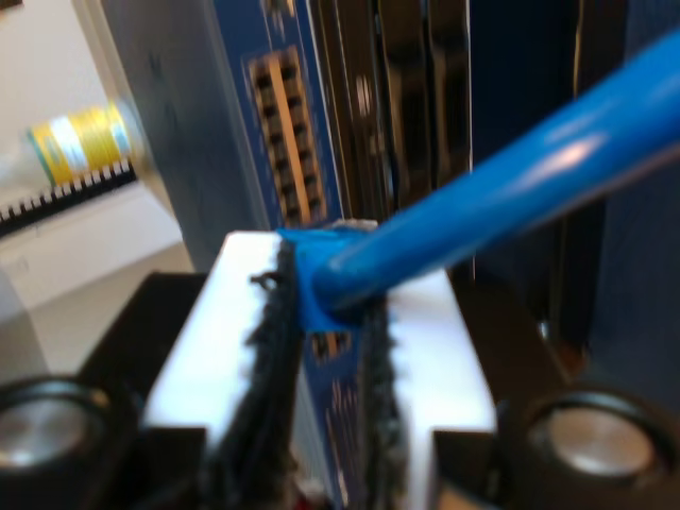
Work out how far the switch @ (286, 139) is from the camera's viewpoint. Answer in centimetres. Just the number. 32.2
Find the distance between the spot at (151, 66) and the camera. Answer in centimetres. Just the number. 40.8
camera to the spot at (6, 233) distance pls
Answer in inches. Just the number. 40.8
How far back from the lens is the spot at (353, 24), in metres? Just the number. 0.304
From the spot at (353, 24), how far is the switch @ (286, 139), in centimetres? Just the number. 6.3
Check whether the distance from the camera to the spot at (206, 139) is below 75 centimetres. Yes.
